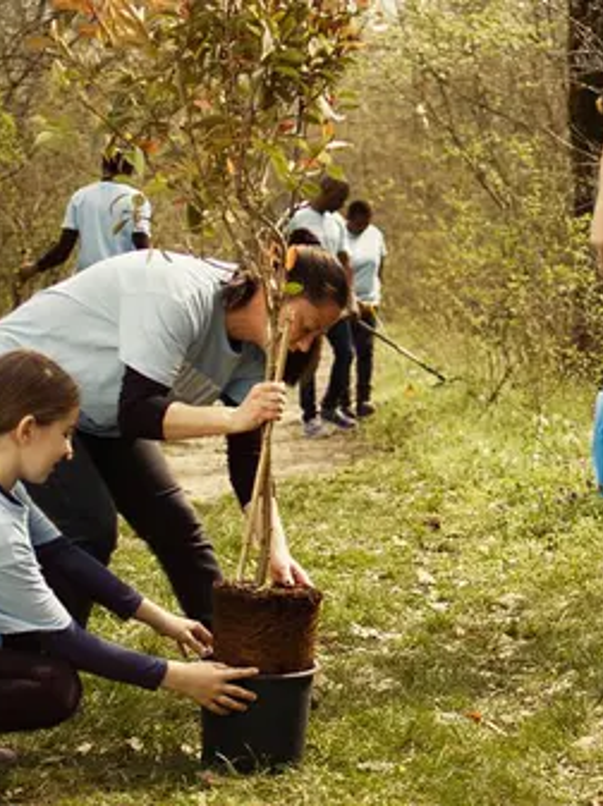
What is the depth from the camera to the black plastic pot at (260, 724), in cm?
444.9
